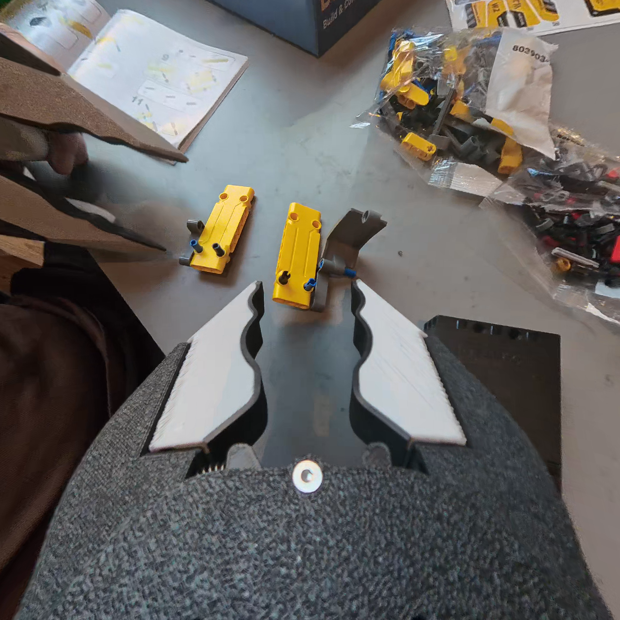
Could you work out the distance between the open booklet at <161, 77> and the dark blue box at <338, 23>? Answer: approximately 17.1 cm
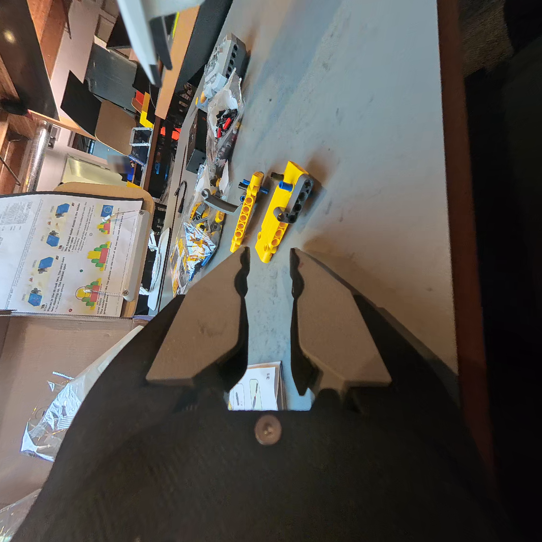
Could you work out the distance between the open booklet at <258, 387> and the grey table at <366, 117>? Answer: approximately 18.6 cm
